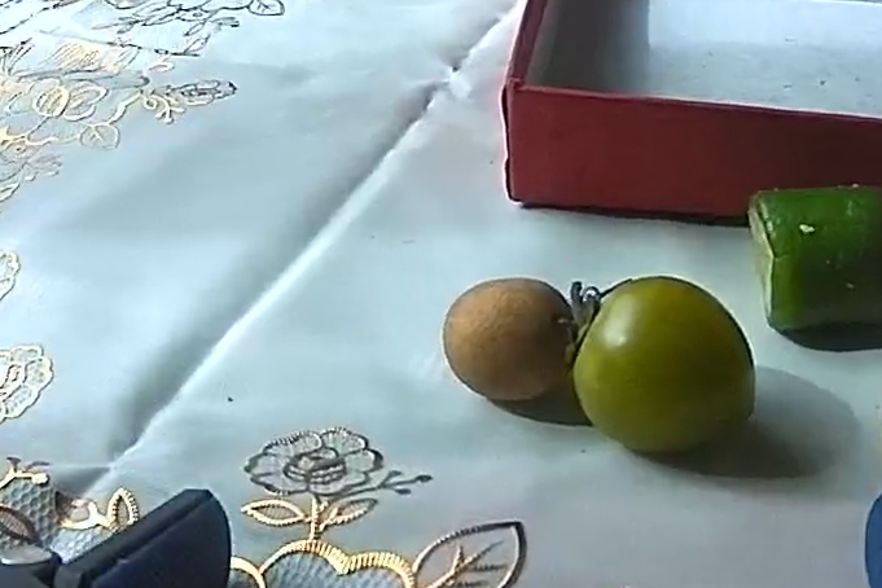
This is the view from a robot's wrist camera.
### Camera distance of the green tomato near 666,371?
171 mm

### How wide does the green tomato near 666,371 measure?
34 mm

### How much jaw opening does the brown round fruit near 508,329 require?
26 mm

### What distance separates the brown round fruit near 508,329 from the camera?
185 mm

